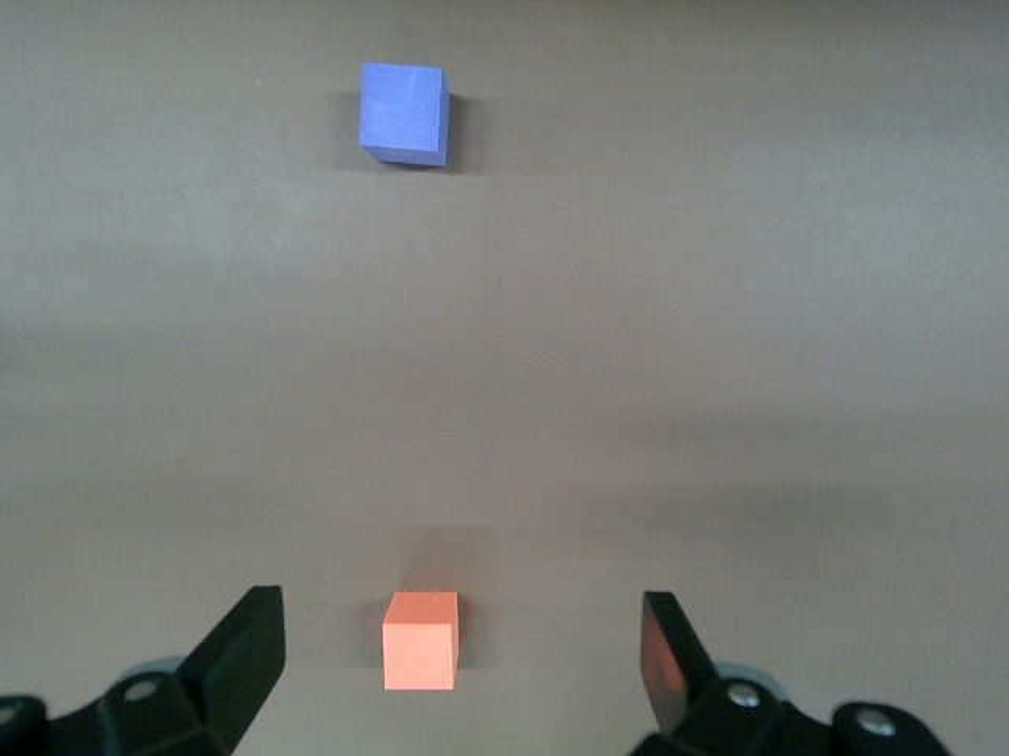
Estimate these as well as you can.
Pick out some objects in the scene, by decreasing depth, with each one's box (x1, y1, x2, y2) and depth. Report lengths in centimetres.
1. orange cube: [383, 592, 459, 690], 52.8 cm
2. blue cube: [359, 61, 449, 167], 45.9 cm

